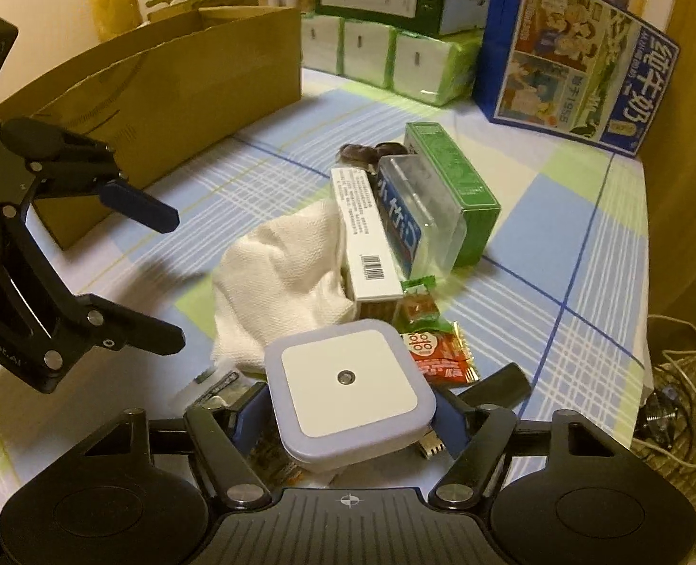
Operator: Depth estimate for the square night light @ (350, 385), please.
Robot: 129 mm.
Operator: Depth estimate for point (94, 517), please.
Robot: 39 mm.
Operator: Depth estimate for point (107, 97), please.
Robot: 215 mm.
Operator: Depth estimate for point (133, 397), please.
Robot: 181 mm.
Operator: Depth estimate for point (285, 471), please.
Robot: 143 mm.
Operator: Depth estimate for point (531, 71), please.
Robot: 345 mm.
